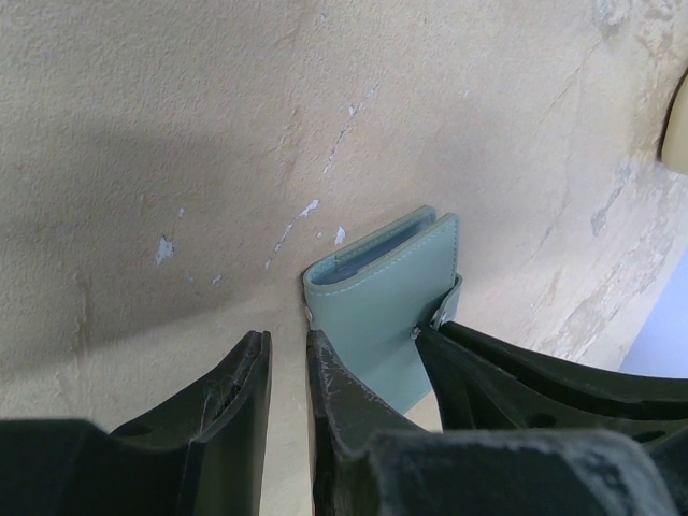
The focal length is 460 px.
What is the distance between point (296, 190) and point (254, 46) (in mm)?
48

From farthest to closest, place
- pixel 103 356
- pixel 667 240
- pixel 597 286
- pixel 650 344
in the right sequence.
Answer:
pixel 650 344, pixel 667 240, pixel 597 286, pixel 103 356

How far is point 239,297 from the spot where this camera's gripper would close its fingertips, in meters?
0.03

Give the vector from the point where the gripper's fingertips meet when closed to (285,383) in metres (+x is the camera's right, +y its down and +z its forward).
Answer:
(-0.008, 0.028, 0.051)

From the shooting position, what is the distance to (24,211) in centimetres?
10.5

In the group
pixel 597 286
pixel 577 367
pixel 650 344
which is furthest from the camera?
pixel 650 344

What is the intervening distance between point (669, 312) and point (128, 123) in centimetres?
74.4

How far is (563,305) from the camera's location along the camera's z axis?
0.40m

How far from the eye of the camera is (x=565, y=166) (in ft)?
0.95

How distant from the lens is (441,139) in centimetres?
19.8

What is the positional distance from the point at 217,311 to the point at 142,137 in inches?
2.56

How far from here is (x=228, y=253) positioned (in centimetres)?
15.0

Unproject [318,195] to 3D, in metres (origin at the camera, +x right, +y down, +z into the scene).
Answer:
(-0.009, -0.022, 0.166)

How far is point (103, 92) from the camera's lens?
0.11 m

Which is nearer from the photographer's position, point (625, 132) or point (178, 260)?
point (178, 260)

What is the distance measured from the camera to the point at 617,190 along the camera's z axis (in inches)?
14.36

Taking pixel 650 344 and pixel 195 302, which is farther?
pixel 650 344

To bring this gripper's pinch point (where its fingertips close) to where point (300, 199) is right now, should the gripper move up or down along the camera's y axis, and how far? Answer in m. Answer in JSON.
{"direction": "up", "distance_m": 0.047}

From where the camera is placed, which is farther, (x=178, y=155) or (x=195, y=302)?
(x=195, y=302)

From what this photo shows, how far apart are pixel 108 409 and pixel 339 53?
0.447ft

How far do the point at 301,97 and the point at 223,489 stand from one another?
0.12m

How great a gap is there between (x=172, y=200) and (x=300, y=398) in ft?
0.39

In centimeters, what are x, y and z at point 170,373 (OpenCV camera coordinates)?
(-6.0, 4.0, 15.5)

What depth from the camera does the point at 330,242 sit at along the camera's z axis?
0.18 meters

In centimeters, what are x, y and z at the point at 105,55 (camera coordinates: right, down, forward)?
(-5.6, -4.7, 10.4)

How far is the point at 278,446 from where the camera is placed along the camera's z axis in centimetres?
21.5

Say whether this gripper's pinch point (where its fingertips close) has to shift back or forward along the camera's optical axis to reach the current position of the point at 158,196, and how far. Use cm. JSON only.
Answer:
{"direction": "back", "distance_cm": 2.1}
